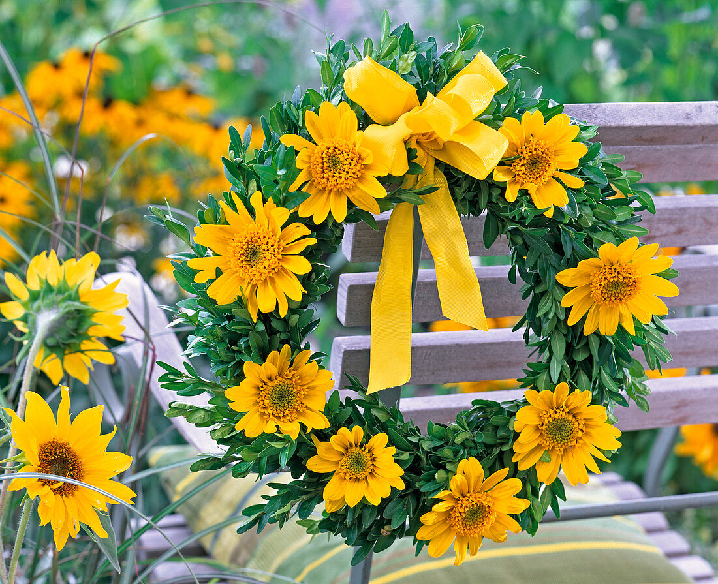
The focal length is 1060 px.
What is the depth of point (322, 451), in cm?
83.2
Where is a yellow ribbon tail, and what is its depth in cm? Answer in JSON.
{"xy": [393, 305], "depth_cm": 85.7}
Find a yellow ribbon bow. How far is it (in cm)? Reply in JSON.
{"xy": [438, 210], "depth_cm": 84.6}
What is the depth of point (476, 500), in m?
0.840
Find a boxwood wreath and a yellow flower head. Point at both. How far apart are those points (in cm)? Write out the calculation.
Boxwood wreath: at (291, 276), depth ≈ 79.2 cm
Yellow flower head: at (253, 257), depth ≈ 78.8 cm
Gap in the image plane ≈ 3.1 cm
Depth gap = 79.2 - 78.8 = 0.4 cm
Straight-line distance = √(gap in the image plane² + depth gap²) = √(3.1² + 0.4²) = 3.1 cm
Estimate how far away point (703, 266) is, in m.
1.068
